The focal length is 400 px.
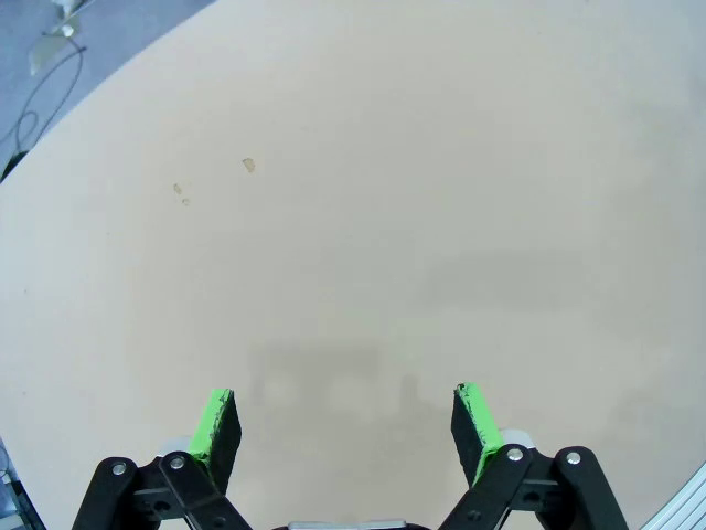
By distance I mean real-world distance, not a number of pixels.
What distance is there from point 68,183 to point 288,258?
0.24 meters

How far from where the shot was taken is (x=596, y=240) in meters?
0.25

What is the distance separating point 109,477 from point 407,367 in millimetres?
195

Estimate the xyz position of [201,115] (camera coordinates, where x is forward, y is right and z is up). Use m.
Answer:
(0.288, -0.131, 0.140)

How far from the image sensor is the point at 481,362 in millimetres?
248

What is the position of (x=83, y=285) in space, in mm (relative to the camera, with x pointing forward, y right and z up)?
(284, -237, 1)

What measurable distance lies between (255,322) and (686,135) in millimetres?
394

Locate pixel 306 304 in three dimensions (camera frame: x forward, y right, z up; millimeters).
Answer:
(263, -37, -12)

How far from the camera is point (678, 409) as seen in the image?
229mm

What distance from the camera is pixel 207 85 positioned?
291 millimetres

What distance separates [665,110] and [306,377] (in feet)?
1.22

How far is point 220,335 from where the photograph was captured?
0.27m

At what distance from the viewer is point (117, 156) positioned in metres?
0.29

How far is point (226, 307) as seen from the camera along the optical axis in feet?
0.88

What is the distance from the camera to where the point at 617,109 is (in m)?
0.26

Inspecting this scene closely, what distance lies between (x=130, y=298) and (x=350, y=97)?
230 mm

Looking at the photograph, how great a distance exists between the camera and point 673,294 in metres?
0.24

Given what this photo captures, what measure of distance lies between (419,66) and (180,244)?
22.8 centimetres
